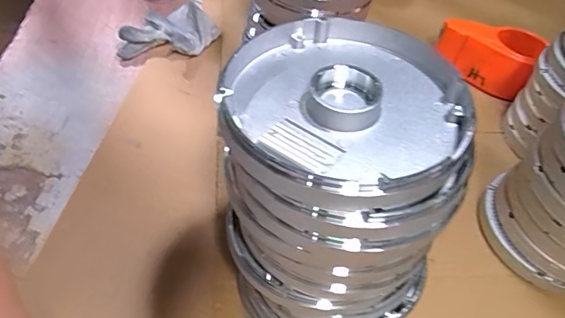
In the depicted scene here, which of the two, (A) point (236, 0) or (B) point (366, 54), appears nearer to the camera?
(B) point (366, 54)

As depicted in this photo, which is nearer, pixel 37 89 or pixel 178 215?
pixel 178 215

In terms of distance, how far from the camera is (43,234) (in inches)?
16.45

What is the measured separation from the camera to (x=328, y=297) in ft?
0.92

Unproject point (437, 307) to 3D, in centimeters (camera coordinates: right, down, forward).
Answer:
(13.5, 12.9, 38.7)

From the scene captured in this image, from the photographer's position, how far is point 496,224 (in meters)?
0.42

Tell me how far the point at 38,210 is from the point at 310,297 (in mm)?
298

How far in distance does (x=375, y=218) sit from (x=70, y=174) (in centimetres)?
36.4

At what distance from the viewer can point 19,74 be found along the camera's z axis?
1.810 ft

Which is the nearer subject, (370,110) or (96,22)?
(370,110)

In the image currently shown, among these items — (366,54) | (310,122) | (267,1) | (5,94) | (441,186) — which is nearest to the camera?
(441,186)

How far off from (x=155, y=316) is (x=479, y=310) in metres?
0.28

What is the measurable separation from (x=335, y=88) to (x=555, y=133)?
8.63 inches

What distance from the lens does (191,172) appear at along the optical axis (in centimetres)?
46.9

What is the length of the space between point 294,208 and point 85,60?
0.47 m

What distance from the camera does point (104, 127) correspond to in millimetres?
506

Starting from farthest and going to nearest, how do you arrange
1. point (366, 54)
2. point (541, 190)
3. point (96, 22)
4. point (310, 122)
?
point (96, 22) → point (541, 190) → point (366, 54) → point (310, 122)

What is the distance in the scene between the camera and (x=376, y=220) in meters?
0.21

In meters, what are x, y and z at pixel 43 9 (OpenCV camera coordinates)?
(-0.346, -0.216, 0.642)

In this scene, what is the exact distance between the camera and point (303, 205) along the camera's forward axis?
0.697ft

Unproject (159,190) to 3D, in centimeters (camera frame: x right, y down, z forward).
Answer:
(-12.7, 3.2, 45.7)

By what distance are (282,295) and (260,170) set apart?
0.382 ft

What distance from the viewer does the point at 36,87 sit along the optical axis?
0.54 meters
